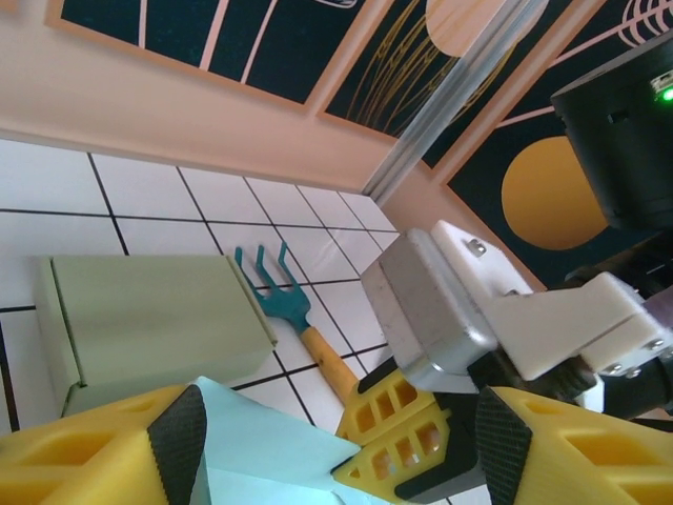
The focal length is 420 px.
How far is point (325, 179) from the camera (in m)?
0.749
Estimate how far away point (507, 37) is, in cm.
68.8
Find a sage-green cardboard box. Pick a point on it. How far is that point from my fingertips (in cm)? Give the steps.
Where the fingertips would meet: at (340, 406), depth ≈ 9.4 cm
Sage-green cardboard box: at (134, 325), depth ≈ 28.1 cm
Ahead = object depth − fingertip depth = 28.1 − 9.4 = 18.7 cm
Right of the fingertips ≈ -13.8 cm
Down from the fingertips ≈ 1.4 cm
Total distance = √(ahead² + right² + down²) = √(18.7² + (-13.8)² + 1.4²) = 23.3 cm
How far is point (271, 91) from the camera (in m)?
0.555
